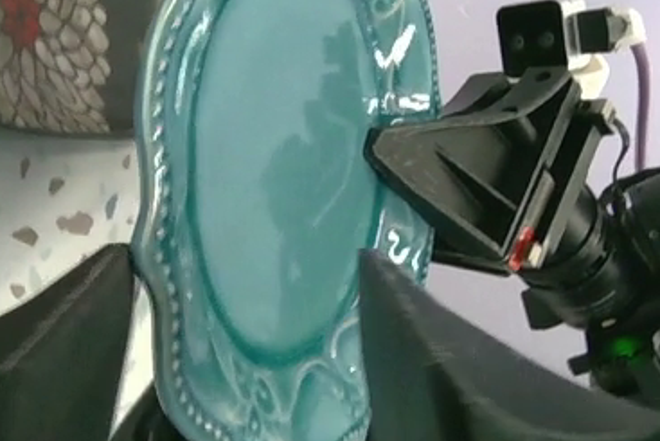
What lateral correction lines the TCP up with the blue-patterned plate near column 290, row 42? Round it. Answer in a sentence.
The lateral offset of the blue-patterned plate near column 290, row 42 from the gripper fingertips is 1 centimeter to the right.
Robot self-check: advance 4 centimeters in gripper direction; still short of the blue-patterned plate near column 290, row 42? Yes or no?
Yes
